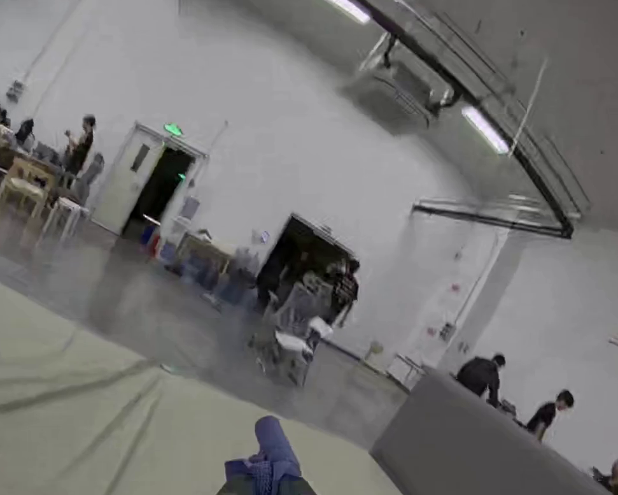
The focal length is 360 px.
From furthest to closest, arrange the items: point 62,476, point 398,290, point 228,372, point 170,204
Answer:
point 398,290, point 170,204, point 228,372, point 62,476

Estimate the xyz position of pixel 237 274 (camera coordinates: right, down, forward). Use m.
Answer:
(-1.297, 0.469, 6.463)

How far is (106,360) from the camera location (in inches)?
40.02

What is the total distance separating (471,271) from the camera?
802.7cm

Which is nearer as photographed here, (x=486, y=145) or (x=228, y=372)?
(x=228, y=372)

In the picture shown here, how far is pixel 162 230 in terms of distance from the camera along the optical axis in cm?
645.6

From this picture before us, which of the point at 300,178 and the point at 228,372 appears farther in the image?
the point at 300,178

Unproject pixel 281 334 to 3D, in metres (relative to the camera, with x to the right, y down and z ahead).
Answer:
(-0.291, 0.936, 3.816)

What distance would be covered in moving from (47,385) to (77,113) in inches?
273.13

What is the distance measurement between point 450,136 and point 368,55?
245.5 centimetres

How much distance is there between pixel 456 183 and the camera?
860.9 centimetres

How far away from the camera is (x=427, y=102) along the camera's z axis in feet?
12.626

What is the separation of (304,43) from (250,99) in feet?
5.758

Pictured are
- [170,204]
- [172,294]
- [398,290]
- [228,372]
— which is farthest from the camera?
[398,290]

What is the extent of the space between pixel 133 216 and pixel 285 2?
5000 millimetres

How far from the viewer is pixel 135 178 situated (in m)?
6.306

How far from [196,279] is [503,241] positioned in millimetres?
6648

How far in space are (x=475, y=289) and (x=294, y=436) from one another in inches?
292.59

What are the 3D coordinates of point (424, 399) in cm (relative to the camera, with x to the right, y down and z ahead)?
(53.7, 66.1, 148.3)

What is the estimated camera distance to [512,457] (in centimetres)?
98.6

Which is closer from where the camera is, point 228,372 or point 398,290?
point 228,372

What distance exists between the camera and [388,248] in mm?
8184

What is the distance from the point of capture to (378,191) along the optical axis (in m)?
7.949
